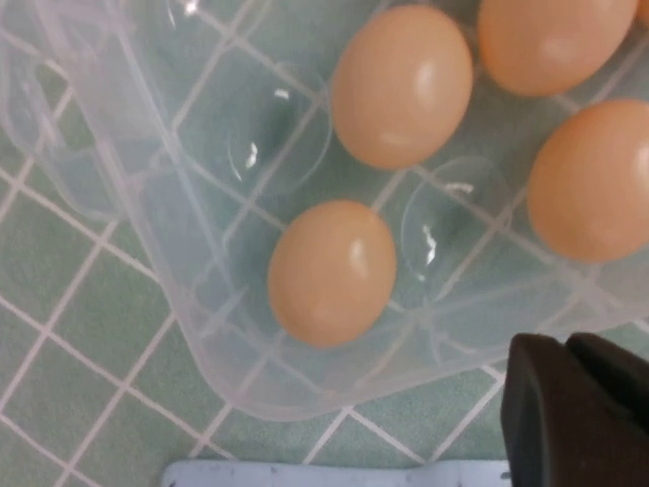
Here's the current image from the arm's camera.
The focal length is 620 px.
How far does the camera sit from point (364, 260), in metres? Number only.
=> 0.192
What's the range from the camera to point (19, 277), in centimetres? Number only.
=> 25.8
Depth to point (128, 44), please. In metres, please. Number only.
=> 0.226
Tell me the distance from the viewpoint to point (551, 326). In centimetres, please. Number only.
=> 23.2
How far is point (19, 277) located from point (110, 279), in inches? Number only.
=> 1.5
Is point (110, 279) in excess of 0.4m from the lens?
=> No.
